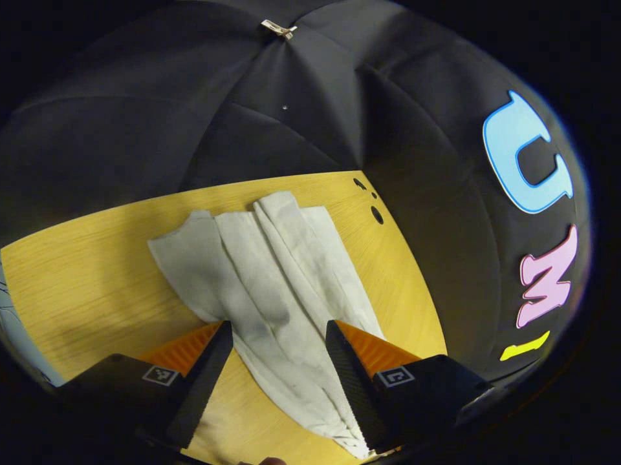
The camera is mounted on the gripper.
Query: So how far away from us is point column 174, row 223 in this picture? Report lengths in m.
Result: 0.125 m
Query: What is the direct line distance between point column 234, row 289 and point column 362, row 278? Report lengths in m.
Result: 0.210 m
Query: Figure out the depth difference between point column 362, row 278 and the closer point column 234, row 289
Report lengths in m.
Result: 0.160 m
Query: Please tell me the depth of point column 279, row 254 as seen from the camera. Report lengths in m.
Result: 0.173 m
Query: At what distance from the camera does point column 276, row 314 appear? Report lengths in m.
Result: 0.148 m
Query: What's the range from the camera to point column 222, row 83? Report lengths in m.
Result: 0.351 m
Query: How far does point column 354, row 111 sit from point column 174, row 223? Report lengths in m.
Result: 0.574 m
